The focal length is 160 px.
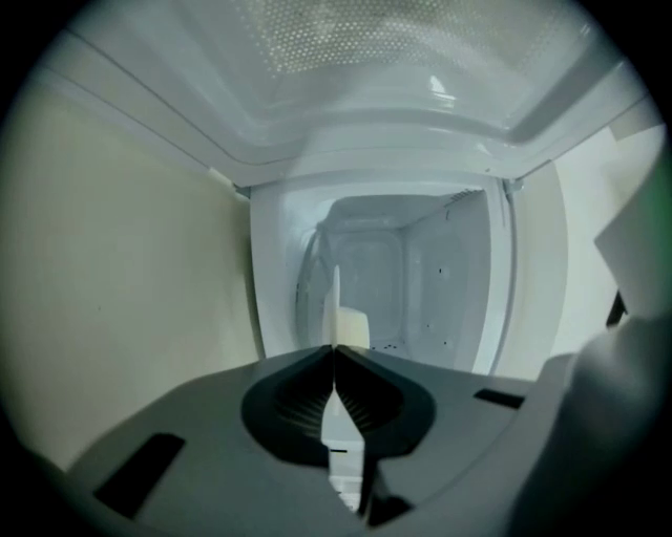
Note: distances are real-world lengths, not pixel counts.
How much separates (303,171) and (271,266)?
2.93 inches

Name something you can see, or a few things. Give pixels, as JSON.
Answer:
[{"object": "plate", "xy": [336, 298]}]

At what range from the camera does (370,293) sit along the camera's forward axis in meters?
0.332

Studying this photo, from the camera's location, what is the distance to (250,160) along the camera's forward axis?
0.255ft

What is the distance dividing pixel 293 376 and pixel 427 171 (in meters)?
0.148

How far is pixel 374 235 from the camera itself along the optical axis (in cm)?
32.7

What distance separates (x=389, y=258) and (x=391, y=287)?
64 mm

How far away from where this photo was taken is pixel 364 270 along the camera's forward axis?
0.331 m

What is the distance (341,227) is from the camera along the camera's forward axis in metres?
0.309

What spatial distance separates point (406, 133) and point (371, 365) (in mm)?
124

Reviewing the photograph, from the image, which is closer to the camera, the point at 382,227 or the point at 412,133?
the point at 412,133

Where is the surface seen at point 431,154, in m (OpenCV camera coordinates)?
(0.058, -0.069, 0.076)

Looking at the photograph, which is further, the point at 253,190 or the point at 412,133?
the point at 253,190

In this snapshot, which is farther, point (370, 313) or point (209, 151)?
point (370, 313)

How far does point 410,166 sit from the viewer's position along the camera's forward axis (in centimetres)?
8.7

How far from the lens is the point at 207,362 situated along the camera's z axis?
0.291 feet

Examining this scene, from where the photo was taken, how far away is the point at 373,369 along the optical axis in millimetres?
70

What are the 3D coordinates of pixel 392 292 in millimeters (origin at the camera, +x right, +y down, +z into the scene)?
(122, 55, 331)
